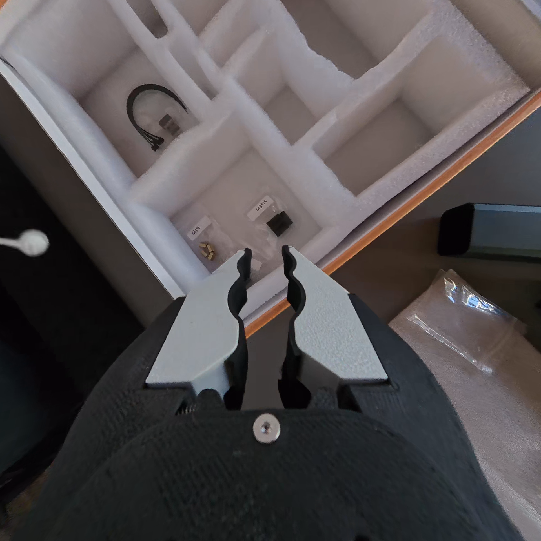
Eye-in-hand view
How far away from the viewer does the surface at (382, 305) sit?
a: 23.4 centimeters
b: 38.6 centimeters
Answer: a: 23.4 centimeters
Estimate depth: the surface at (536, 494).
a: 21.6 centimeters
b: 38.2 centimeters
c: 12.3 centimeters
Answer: a: 21.6 centimeters
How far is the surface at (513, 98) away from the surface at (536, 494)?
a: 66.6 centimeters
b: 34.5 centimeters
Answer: b: 34.5 centimeters
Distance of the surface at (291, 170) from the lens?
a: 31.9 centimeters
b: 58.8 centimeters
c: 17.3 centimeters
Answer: c: 17.3 centimeters
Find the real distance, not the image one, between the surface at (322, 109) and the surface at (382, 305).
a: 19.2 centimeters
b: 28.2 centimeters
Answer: a: 19.2 centimeters
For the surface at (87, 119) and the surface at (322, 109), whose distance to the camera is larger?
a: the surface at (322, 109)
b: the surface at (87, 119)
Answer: b: the surface at (87, 119)
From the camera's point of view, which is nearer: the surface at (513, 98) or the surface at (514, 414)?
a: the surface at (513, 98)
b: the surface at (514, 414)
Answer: a: the surface at (513, 98)
